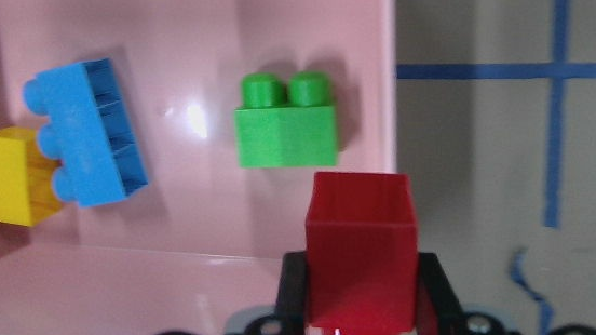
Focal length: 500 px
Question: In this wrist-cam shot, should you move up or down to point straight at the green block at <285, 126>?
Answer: up

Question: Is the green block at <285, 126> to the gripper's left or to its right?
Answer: left

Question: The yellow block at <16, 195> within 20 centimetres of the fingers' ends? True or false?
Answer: False.

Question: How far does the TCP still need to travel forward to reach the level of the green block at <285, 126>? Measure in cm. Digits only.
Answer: 14.2

